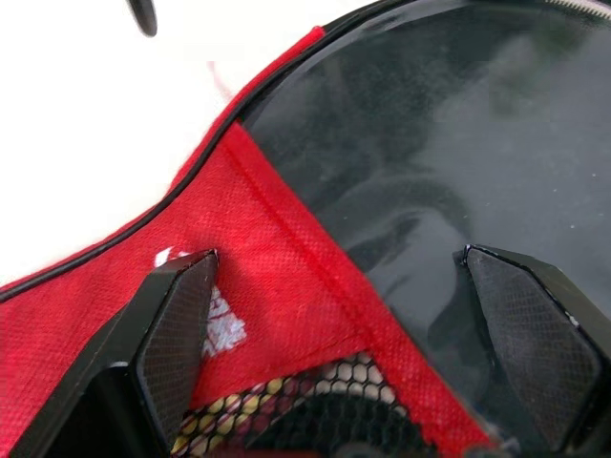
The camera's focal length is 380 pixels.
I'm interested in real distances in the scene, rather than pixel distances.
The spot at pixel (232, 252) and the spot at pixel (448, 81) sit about 3.5 inches from each other.
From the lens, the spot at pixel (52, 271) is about 4.2 inches away.
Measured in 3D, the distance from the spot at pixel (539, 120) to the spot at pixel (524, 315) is 2.8 inches.
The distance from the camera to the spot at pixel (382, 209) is 4.1 inches.
